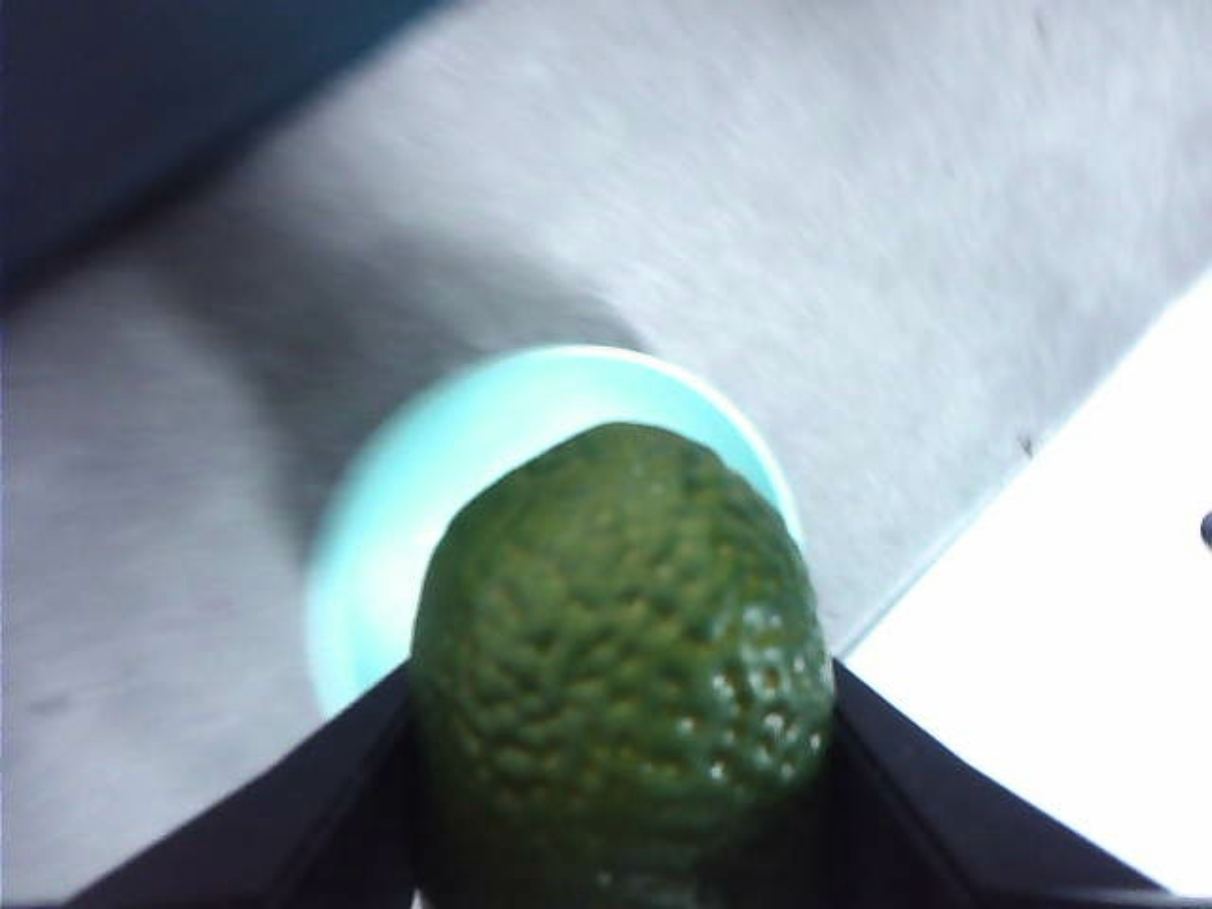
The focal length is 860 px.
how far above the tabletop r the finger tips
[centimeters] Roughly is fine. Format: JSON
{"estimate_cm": 14}
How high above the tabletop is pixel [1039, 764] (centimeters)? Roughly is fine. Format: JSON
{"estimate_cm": 0}
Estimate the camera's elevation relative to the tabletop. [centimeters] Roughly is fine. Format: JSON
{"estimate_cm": 25}
